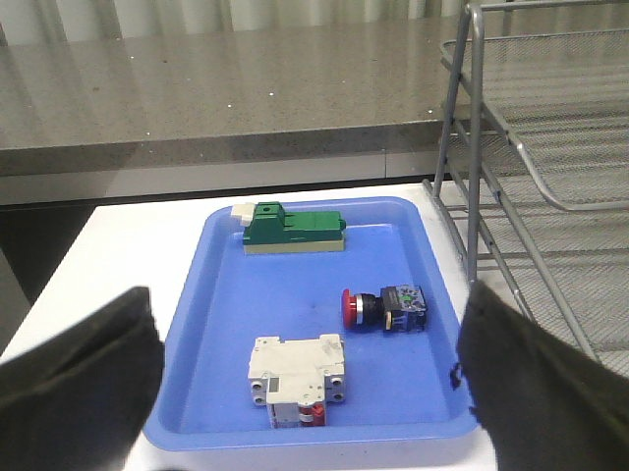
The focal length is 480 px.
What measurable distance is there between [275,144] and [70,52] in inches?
27.24

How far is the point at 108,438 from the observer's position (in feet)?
0.283

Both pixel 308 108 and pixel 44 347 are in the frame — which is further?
pixel 308 108

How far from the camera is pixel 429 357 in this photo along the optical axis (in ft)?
1.404

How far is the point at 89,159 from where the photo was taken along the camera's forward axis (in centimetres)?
65.9

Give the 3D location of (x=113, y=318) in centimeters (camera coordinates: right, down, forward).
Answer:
(-3.6, 1.9, 8.7)

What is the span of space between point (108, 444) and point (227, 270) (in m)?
0.470

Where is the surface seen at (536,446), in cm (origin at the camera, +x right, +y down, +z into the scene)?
(3.7, 4.0, 8.2)

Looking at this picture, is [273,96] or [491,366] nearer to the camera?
[491,366]

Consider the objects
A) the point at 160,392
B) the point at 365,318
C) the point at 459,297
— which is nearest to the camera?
the point at 160,392

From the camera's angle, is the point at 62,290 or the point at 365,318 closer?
the point at 365,318

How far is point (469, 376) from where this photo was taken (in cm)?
10.8

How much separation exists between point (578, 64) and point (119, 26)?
0.997 metres

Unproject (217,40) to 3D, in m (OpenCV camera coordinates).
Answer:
(-0.219, -0.388, 1.084)

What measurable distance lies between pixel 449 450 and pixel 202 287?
0.911 ft

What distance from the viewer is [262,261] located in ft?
1.841

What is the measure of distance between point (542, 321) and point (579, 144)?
16.6 cm

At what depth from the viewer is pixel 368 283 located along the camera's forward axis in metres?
0.518

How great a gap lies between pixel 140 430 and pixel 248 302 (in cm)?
40.9

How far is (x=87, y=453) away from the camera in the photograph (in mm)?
80

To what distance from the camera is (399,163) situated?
2.232 ft

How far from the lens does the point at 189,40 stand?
3.605 ft

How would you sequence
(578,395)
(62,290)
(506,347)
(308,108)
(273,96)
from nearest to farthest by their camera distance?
(578,395)
(506,347)
(62,290)
(308,108)
(273,96)
